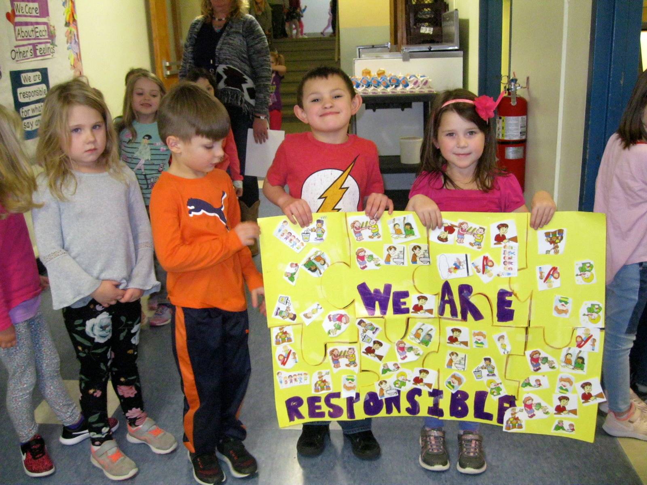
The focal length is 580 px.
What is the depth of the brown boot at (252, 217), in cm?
368.2
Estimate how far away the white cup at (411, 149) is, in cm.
402.0
